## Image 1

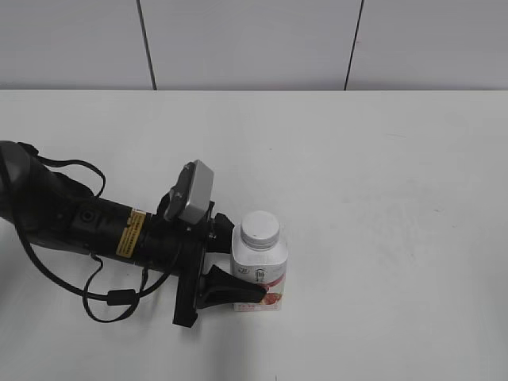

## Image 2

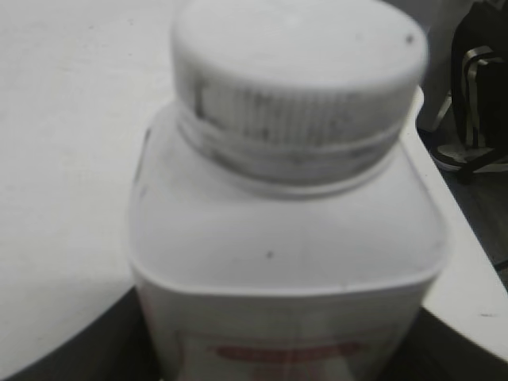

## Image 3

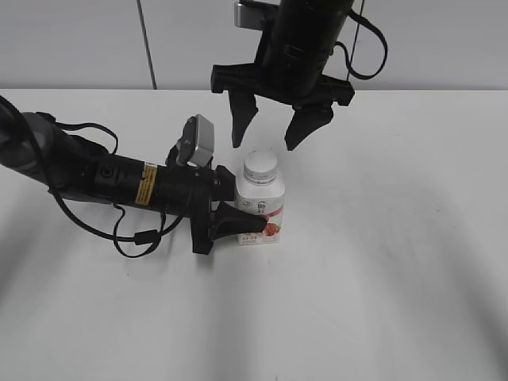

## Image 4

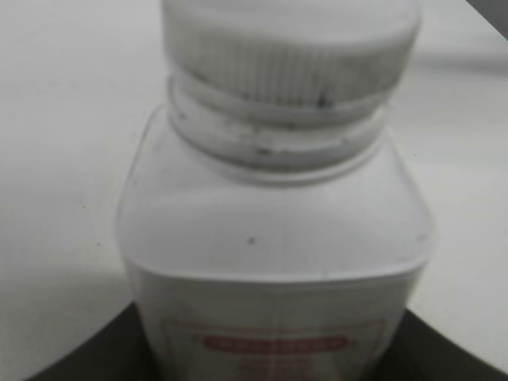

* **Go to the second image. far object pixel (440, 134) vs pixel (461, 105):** Pixel (440, 134)
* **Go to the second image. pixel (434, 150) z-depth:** 1.53 meters
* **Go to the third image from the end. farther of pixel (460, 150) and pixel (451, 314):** Pixel (460, 150)
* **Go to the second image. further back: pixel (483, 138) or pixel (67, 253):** Pixel (483, 138)
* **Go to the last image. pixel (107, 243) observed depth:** 0.16 meters
